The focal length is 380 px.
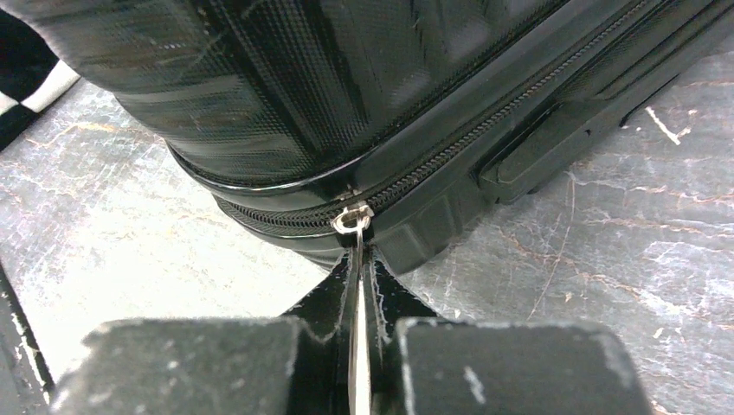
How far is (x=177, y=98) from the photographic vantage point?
0.10 metres

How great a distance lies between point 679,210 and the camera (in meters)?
0.19

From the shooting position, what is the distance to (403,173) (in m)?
0.13

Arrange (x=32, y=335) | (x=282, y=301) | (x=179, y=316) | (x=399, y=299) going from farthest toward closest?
(x=32, y=335), (x=179, y=316), (x=282, y=301), (x=399, y=299)

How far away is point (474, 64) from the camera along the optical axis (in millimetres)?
119

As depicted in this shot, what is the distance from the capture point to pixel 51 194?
0.40 metres

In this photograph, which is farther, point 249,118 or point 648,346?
point 648,346

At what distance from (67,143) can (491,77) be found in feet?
1.63

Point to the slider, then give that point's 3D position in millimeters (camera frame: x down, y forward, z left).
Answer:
[350, 218], at (3, 130, 5)

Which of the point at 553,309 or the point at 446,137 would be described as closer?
the point at 446,137

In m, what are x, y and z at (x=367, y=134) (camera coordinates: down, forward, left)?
(-0.023, 0.116, -0.001)

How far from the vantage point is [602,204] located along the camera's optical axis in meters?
0.21

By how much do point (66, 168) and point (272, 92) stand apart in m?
0.44

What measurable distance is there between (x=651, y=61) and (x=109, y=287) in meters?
0.39

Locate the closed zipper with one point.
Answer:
(450, 156)

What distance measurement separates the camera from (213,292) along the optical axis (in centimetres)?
26.8

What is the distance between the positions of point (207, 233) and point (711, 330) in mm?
312

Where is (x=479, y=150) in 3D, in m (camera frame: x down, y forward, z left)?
(-0.023, 0.145, -0.044)

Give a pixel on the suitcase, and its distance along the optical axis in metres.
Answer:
(251, 95), 0.093 metres

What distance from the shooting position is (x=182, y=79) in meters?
0.09
